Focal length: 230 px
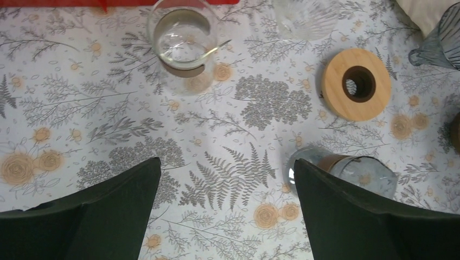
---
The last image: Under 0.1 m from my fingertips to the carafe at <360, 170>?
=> no
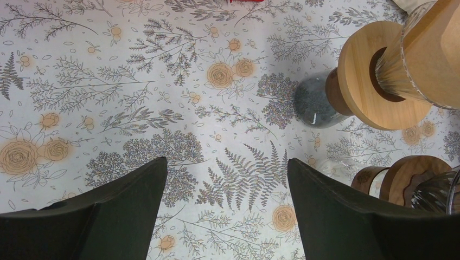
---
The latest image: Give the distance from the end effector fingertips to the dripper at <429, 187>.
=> about 0.205 m
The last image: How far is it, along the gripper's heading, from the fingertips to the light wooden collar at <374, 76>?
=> about 0.118 m
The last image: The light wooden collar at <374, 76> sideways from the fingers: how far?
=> 0.151 m to the right
